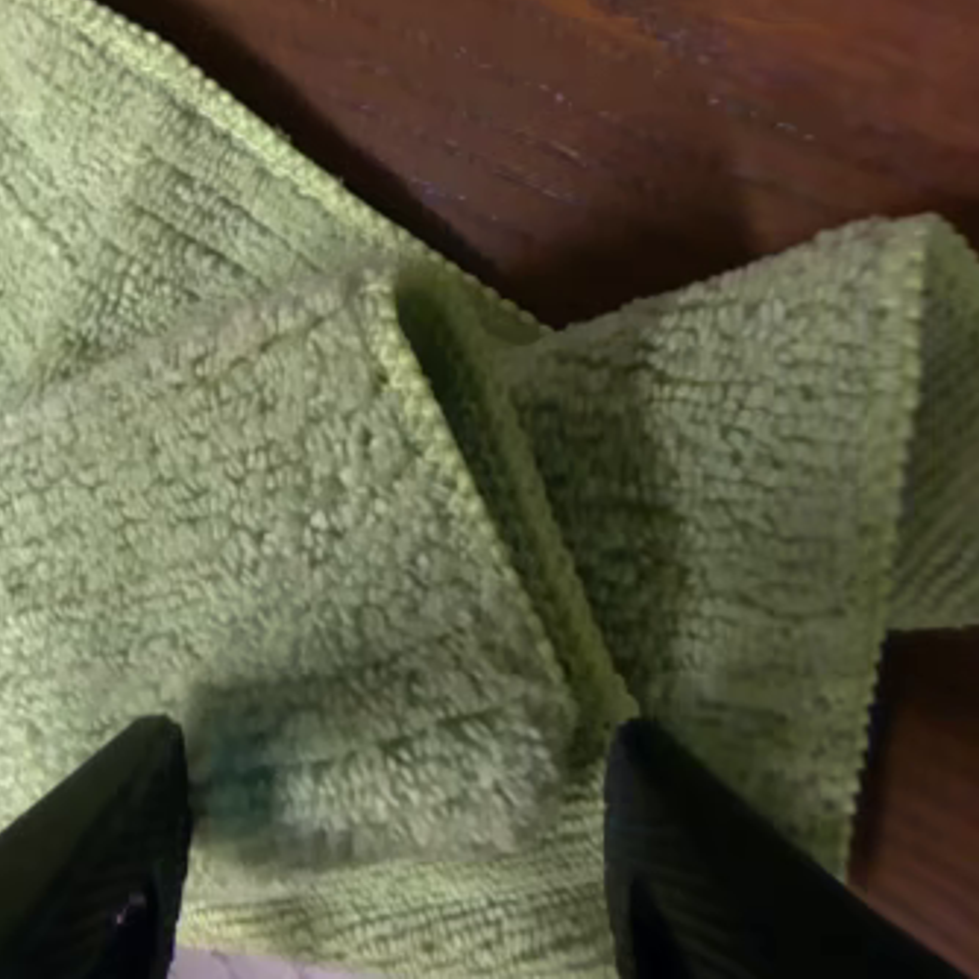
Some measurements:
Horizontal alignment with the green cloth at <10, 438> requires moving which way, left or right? left
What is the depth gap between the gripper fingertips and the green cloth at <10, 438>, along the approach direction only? 0.024 m
